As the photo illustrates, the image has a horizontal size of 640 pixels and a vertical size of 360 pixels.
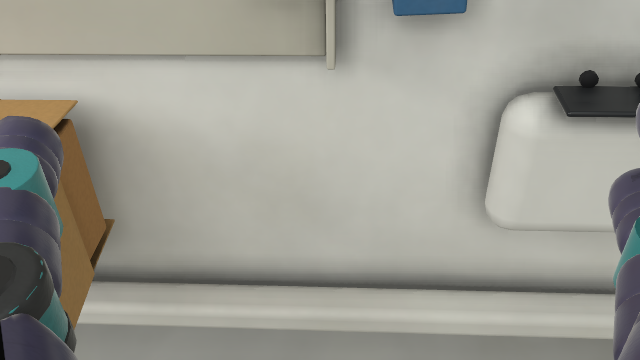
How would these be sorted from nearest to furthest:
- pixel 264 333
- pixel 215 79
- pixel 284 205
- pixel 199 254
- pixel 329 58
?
pixel 329 58
pixel 215 79
pixel 284 205
pixel 199 254
pixel 264 333

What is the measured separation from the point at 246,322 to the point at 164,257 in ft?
0.448

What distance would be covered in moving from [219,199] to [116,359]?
1157 mm

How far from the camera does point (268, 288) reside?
73.6cm

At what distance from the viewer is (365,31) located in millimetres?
549

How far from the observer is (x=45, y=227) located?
0.095 m

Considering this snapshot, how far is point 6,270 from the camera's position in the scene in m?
0.079

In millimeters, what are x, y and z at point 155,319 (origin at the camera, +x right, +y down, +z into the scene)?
(-204, 173, 725)

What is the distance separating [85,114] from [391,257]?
39.3 centimetres

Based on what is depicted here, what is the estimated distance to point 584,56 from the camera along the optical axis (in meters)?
0.553

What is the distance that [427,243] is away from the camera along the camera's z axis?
0.712 metres

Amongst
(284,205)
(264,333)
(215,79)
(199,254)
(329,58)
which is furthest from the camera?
(264,333)

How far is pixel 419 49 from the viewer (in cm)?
55.8

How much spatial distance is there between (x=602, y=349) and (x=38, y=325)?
71.68 inches

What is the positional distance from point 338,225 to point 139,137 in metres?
0.250

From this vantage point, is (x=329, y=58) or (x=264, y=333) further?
(x=264, y=333)

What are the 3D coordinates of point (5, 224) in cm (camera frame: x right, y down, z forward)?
(-4.8, 0.7, 8.9)

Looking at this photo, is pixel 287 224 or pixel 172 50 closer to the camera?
pixel 172 50

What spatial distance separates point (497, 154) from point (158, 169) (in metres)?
0.370

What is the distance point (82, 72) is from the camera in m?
0.591

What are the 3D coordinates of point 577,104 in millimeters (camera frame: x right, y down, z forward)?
(225, -66, 511)

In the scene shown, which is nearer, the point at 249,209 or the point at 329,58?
the point at 329,58

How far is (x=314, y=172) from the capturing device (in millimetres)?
654
